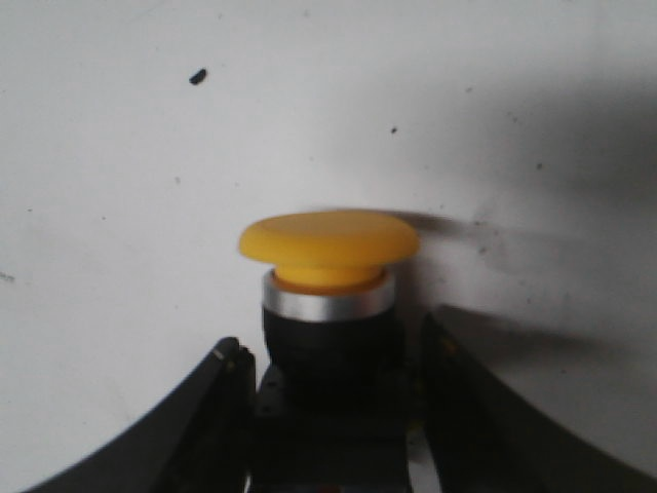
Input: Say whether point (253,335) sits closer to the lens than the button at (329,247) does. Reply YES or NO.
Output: NO.
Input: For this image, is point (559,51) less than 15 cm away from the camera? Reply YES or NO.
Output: YES.
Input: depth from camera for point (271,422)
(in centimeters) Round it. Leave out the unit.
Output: 10
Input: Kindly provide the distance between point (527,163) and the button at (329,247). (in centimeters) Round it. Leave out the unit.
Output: 5
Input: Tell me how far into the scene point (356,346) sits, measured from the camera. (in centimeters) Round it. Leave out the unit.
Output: 10
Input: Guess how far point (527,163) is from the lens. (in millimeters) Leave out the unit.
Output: 115
